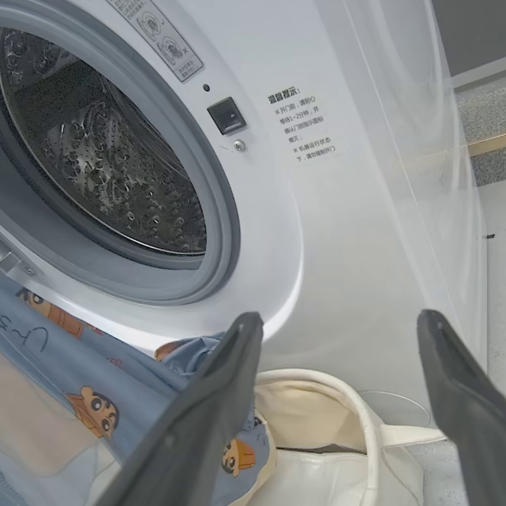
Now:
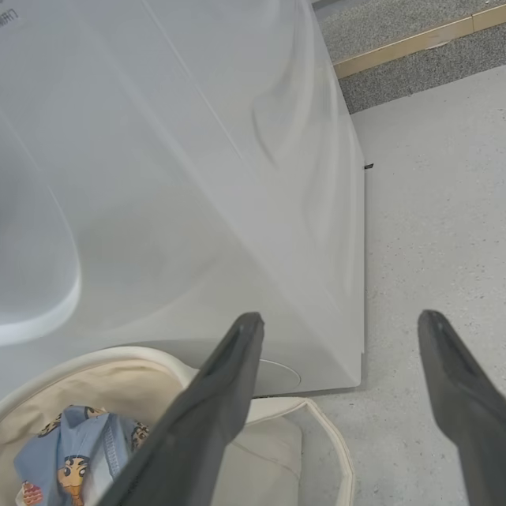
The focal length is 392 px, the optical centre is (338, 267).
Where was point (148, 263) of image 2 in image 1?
[346, 303]
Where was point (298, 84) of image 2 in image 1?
[451, 173]
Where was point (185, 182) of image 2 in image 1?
[398, 250]
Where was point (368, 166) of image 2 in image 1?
[490, 236]
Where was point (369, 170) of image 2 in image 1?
[491, 240]
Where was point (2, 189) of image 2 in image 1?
[259, 243]
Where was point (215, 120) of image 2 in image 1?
[416, 207]
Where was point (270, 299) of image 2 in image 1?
hidden
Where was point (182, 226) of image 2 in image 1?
[383, 279]
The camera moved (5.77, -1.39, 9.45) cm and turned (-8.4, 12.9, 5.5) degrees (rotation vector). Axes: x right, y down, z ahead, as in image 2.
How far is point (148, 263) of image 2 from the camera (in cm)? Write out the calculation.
In image 1: (346, 303)
Lens distortion: small
With the camera's turn undone = (346, 303) rotated by (8.4, -12.9, -5.5) degrees = (257, 249)
Disparity in x = 257 - 148 = 109 px
Pixels from centre = 257 - 338 = -81 px
Depth = (focal length * move right - pixels from centre * move ahead) / disparity = (392 * 5.77 - (-81) * 9.45) / 109 = (2261.84 - (-765.45)) / 109 = 3027.29 / 109 = 27.8 cm
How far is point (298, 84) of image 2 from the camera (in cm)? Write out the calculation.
In image 1: (451, 173)
Lens distortion: small
With the camera's turn undone = (451, 173) rotated by (8.4, -12.9, -5.5) degrees = (351, 108)
Disparity in x = 351 - 298 = 53 px
Pixels from centre = 351 - 338 = 13 px
Depth = (focal length * move right - pixels from centre * move ahead) / disparity = (392 * 5.77 - 13 * 9.45) / 53 = (2261.84 - 122.85) / 53 = 2138.99 / 53 = 40.4 cm
